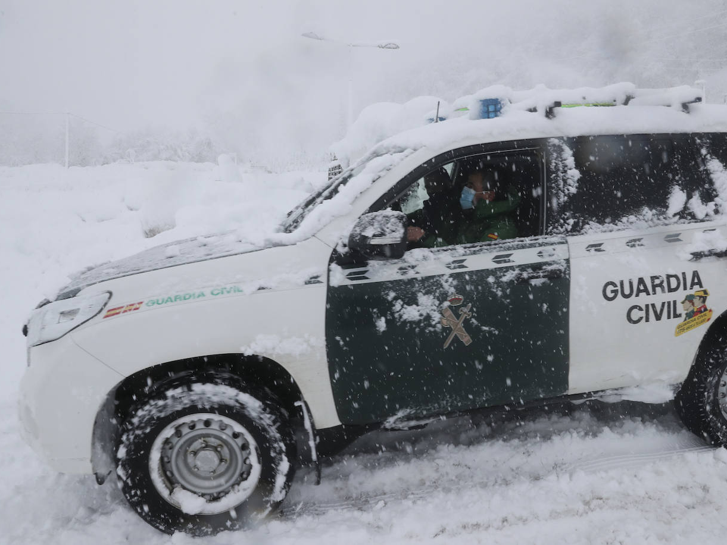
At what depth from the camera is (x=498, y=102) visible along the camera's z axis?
3014mm

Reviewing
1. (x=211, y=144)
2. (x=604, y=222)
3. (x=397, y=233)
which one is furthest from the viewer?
(x=211, y=144)

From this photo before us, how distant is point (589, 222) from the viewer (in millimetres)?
2795

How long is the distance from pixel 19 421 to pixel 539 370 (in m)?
2.65

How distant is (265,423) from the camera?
251 centimetres

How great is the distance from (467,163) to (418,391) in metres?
1.30

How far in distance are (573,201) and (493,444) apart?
1.63 meters

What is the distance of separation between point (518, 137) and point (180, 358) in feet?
6.86

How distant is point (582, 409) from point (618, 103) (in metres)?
2.12

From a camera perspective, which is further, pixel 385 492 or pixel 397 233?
pixel 385 492

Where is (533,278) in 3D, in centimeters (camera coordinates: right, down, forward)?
(90, 3, 266)

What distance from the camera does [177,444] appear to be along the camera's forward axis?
255 centimetres

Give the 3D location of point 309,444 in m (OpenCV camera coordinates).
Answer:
(-0.28, 0.91, 2.70)

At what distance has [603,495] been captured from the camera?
2.73 meters

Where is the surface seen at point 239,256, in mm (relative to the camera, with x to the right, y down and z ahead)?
(-626, -83, 2590)

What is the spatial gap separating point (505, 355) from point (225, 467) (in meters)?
1.57

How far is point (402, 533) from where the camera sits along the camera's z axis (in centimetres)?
255

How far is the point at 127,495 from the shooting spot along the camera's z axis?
2.54 metres

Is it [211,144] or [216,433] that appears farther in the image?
[211,144]

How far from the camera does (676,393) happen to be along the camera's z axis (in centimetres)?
305

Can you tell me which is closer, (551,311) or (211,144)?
(551,311)

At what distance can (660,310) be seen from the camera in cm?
282

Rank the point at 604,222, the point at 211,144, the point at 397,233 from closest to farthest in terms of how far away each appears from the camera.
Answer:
the point at 397,233
the point at 604,222
the point at 211,144
